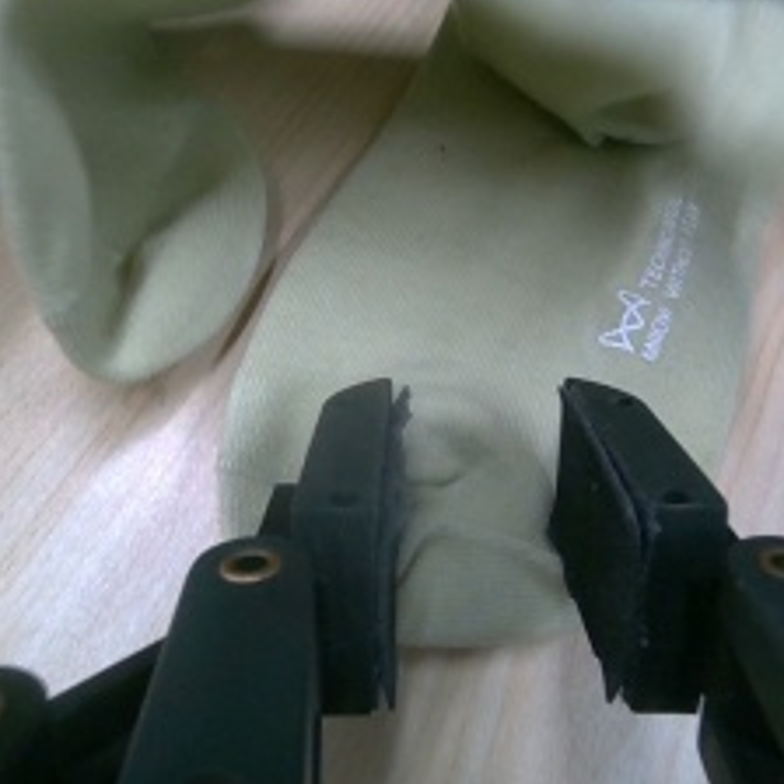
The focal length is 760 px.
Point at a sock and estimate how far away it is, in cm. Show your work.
Pixel: (523, 260)
Edge pixels: (357, 169), (732, 407)
Apparent span = √((732 - 357)² + (407 - 169)²) = 444 px
Physical span ≈ 7.6 cm
Depth = focal length × physical span / apparent span = 760 × 7.6 / 444 = 13.0 cm
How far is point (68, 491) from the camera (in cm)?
10.4
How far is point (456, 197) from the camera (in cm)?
12.8
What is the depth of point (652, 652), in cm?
7.1
